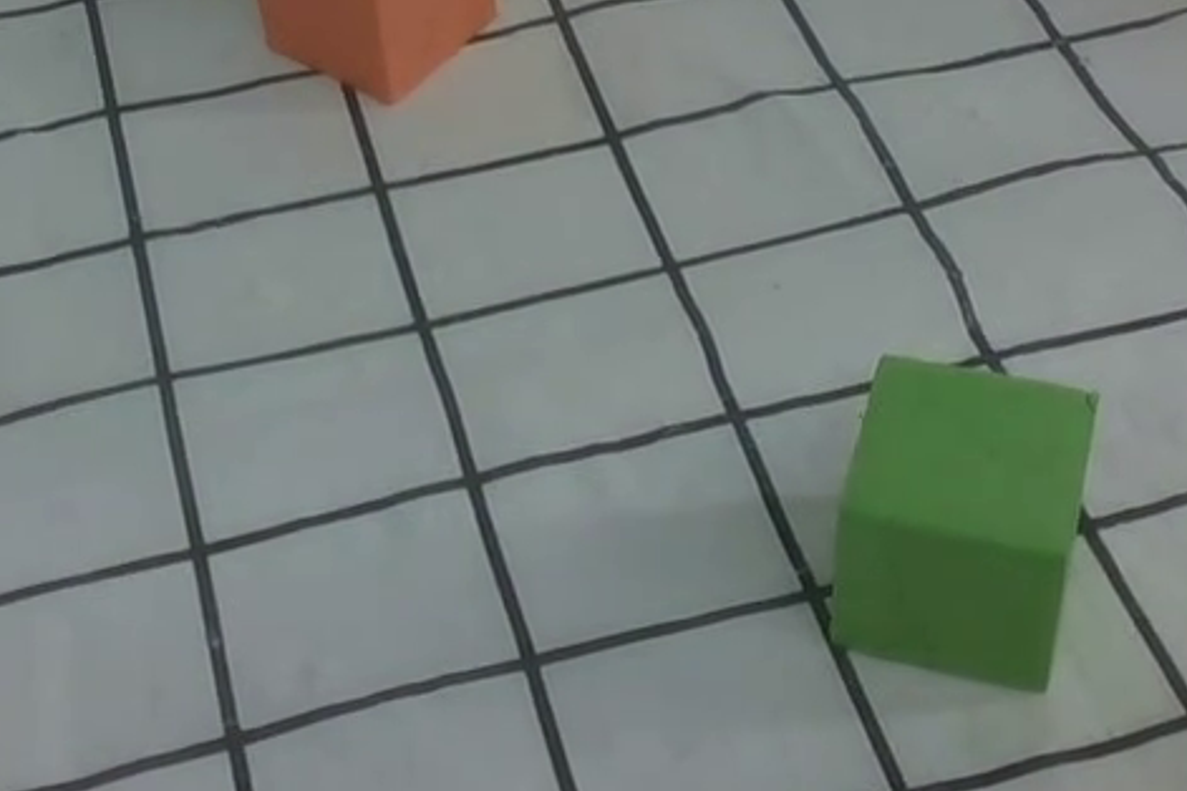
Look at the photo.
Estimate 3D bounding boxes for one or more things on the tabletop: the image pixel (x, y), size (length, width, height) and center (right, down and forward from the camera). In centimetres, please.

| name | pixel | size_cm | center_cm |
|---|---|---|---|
| green cube | [963, 489] | [3.4, 3.4, 3.4] | [5.7, 2.2, 36.1] |

